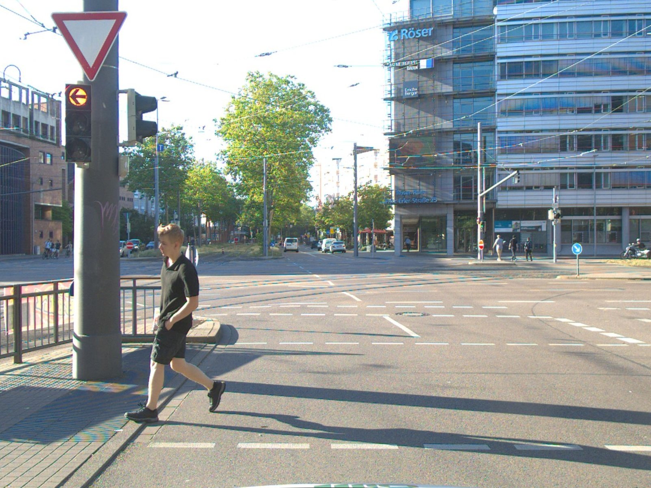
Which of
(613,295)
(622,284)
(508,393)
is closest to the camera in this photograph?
(508,393)

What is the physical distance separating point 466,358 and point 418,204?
55.9m

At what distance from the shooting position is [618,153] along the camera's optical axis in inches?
2317

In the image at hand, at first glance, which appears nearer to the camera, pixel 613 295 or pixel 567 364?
pixel 567 364

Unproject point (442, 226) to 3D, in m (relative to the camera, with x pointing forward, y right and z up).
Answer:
(70.48, 12.58, 1.78)

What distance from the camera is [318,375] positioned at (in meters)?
7.67

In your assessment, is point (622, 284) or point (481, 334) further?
point (622, 284)

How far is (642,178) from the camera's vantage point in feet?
193

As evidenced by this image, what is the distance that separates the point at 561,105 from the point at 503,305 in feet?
159

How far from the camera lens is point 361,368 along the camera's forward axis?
8.12 metres

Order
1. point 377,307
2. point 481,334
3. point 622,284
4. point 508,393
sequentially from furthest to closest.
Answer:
1. point 622,284
2. point 377,307
3. point 481,334
4. point 508,393

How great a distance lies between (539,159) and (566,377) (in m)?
55.4

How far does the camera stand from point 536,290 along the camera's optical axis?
19.9m

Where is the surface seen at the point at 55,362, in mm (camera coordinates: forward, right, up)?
(8398, -3441, -1443)

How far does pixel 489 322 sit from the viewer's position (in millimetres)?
12732

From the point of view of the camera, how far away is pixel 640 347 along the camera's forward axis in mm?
9878

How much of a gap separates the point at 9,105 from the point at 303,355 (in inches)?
3210

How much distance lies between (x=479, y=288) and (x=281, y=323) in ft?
33.5

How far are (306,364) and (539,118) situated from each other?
56.4 meters

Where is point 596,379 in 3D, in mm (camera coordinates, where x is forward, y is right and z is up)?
(7484, 3098, -1478)

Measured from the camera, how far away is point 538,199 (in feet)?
196

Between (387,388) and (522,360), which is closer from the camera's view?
(387,388)

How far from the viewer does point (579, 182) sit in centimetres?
6516
